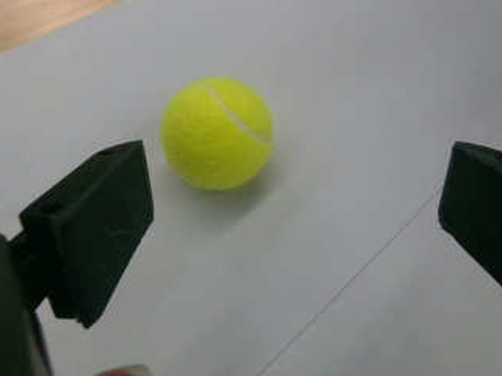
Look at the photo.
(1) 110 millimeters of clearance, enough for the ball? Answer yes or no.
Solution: yes
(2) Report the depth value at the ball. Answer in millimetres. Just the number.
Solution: 172
